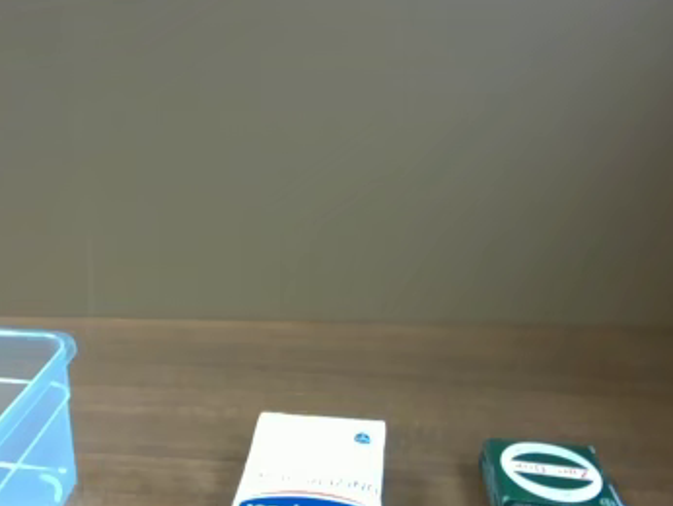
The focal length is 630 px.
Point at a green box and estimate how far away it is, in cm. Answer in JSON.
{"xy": [553, 493], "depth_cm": 35.2}
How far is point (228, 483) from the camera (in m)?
0.409
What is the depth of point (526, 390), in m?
0.507
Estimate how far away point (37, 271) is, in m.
0.636
